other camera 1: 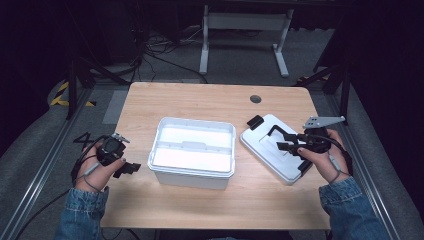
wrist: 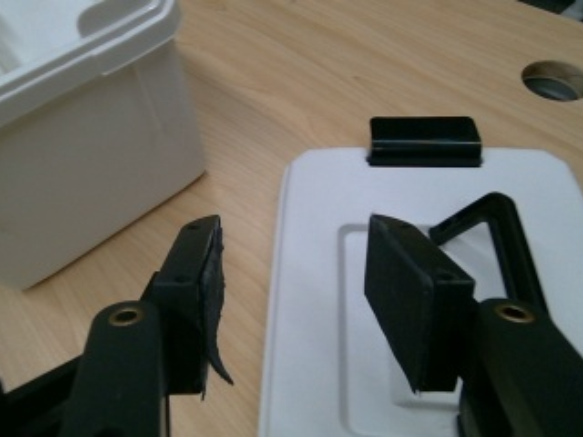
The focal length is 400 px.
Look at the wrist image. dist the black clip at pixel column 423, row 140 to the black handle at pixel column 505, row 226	0.084 m
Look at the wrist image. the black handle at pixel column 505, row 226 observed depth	0.176 m
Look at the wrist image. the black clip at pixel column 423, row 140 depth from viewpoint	0.242 m
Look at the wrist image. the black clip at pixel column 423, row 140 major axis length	0.065 m
